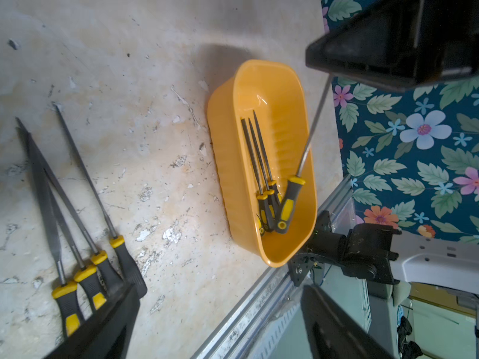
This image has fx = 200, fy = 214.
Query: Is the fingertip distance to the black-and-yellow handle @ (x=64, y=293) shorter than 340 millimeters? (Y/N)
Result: Y
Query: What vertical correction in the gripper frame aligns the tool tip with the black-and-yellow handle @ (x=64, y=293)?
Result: down by 60 millimeters
